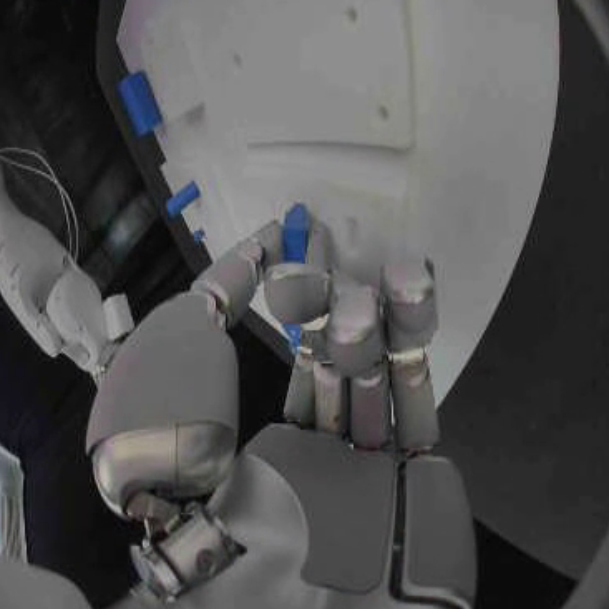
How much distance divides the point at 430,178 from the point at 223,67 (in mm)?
126

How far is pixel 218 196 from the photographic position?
0.664 ft

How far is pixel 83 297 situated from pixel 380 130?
32.4 cm

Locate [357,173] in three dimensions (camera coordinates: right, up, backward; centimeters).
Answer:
(2.7, 5.1, -10.4)

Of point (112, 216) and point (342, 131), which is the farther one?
point (112, 216)

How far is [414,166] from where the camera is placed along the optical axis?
0.084 m

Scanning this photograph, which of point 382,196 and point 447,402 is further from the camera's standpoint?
point 447,402

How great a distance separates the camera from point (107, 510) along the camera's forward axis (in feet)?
1.802

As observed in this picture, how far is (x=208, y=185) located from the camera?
0.193 metres

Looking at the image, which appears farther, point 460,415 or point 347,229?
point 460,415

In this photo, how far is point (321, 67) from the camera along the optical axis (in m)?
0.073

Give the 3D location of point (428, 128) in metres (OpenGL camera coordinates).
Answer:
(0.050, 0.053, -0.071)

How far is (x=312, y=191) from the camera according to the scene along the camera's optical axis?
119mm

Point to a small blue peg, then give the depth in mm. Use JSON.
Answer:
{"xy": [292, 231], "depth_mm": 121}

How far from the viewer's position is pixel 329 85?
76 millimetres

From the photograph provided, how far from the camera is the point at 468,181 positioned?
72mm

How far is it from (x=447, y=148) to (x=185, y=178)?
0.827 ft

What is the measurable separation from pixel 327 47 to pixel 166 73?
0.568 feet
